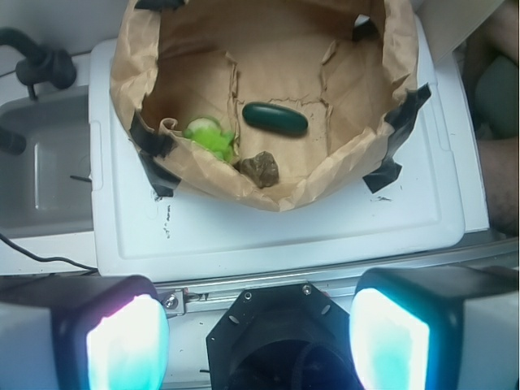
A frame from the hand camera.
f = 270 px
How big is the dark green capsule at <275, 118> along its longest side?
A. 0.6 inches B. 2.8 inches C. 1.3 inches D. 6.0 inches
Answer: B
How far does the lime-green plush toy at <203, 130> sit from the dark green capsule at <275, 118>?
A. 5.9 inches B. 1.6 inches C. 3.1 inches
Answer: C
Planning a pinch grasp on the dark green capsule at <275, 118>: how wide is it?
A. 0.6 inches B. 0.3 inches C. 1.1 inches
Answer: C
